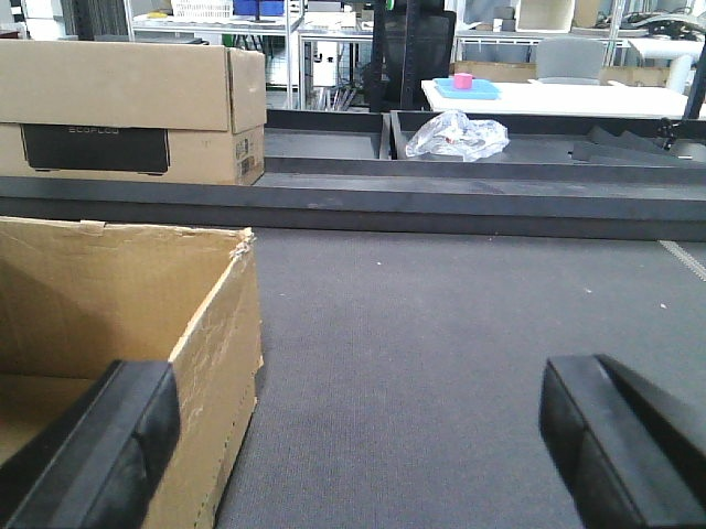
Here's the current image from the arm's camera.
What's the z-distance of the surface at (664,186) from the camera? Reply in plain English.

123.1cm from the camera.

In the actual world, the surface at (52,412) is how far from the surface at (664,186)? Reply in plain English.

Best guess: 124.4cm.

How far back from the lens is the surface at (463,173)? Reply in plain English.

About 123.5cm.

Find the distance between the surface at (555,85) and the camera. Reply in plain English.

247.8cm.

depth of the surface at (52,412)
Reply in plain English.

Its depth is about 53.6cm.

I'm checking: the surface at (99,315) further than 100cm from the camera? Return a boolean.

False

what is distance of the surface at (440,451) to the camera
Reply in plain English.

Depth: 51.6cm.

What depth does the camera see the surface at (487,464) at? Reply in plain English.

50.3cm, roughly.

